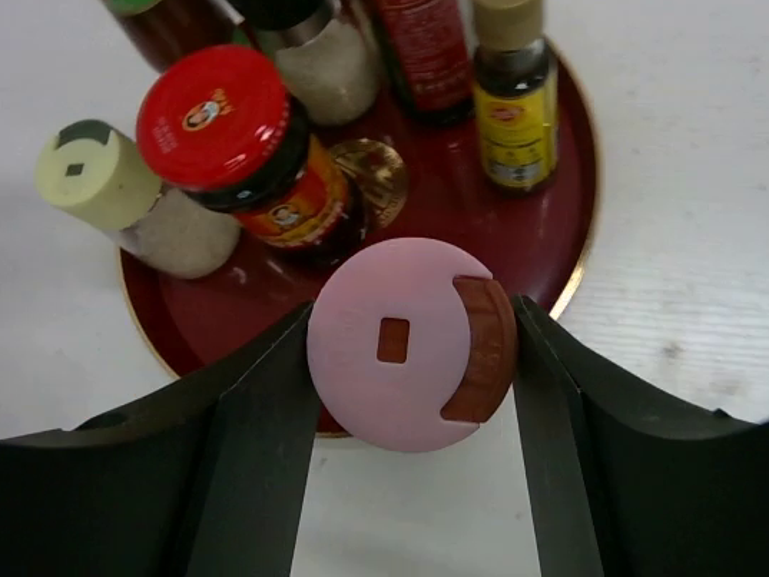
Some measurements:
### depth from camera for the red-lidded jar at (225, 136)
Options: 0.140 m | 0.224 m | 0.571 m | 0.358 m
0.224 m

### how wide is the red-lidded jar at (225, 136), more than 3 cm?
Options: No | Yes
Yes

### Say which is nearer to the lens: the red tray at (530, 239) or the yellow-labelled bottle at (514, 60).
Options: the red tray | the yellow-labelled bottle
the yellow-labelled bottle

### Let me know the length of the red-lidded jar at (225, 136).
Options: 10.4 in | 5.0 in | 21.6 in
5.0 in

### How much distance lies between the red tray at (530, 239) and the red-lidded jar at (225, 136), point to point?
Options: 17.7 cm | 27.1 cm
17.7 cm

